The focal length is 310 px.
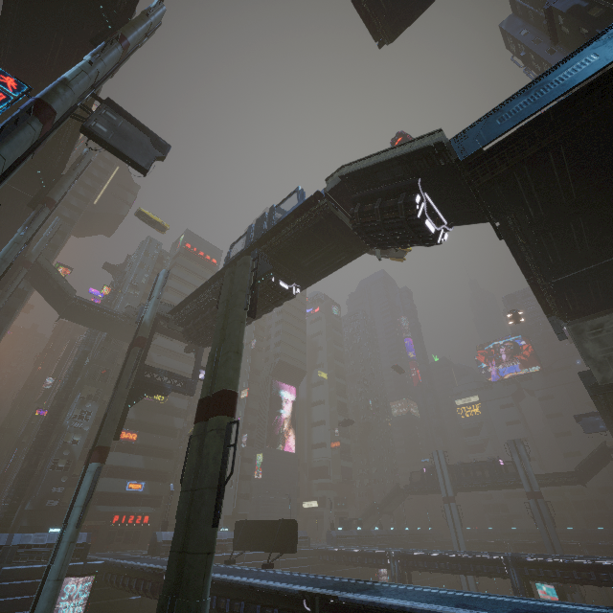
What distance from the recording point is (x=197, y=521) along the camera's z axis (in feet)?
34.7

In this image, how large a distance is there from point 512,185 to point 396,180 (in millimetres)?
4846

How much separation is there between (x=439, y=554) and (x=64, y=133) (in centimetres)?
6012

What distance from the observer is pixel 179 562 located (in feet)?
34.2

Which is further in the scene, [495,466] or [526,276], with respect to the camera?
[495,466]

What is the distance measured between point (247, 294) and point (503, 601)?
16.6 meters

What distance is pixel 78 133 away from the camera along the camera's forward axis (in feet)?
86.5

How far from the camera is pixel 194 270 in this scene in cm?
6338

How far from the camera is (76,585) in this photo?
26.8 metres

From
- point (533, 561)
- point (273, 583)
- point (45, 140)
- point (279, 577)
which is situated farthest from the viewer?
point (533, 561)

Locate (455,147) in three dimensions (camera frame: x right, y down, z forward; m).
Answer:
(5.84, -6.25, 12.01)

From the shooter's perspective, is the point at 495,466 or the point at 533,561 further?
the point at 495,466

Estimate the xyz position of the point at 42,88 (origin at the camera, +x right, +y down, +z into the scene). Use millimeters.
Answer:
(-19802, -16352, 23000)

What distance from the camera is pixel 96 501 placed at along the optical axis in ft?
125

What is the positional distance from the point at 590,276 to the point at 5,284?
174 feet

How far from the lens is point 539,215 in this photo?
561 inches

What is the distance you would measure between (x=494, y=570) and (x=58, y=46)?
5954 centimetres

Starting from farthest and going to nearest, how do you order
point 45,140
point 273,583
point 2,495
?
1. point 2,495
2. point 273,583
3. point 45,140

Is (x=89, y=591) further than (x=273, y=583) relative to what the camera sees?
Yes

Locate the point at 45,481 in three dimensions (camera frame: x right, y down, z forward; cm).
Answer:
(-3063, 2051, 3597)

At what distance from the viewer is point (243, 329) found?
49.9 feet

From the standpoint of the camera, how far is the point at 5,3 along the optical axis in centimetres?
1981

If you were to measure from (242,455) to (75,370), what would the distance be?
32.6m
